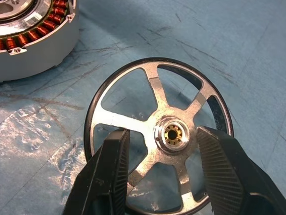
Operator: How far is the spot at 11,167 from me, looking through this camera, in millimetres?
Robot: 104 millimetres.
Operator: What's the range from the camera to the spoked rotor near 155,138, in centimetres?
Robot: 9.5 centimetres.
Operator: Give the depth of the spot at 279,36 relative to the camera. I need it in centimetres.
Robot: 19.9 centimetres.
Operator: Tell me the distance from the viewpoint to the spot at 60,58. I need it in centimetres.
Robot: 12.2 centimetres.
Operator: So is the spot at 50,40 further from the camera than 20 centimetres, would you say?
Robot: No.
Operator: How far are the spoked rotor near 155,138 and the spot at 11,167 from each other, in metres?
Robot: 0.079 metres.
